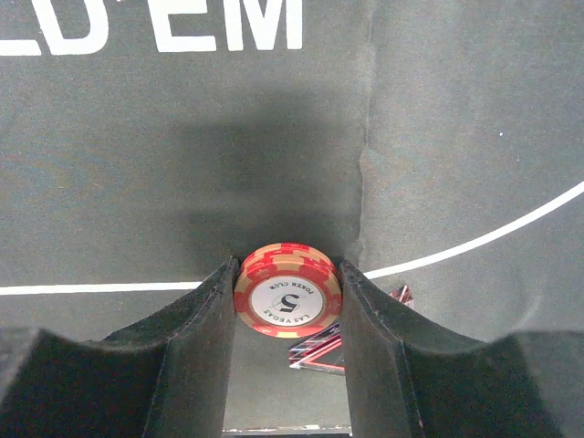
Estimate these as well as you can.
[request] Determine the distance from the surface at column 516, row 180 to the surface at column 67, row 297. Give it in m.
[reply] 0.191 m
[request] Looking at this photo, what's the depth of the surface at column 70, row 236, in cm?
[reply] 13.9 cm
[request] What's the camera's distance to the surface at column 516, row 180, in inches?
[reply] 5.2 in
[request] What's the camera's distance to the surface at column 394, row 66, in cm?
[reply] 10.7 cm
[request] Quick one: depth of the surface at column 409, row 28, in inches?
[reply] 4.0 in
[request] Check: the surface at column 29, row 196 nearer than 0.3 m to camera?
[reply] yes
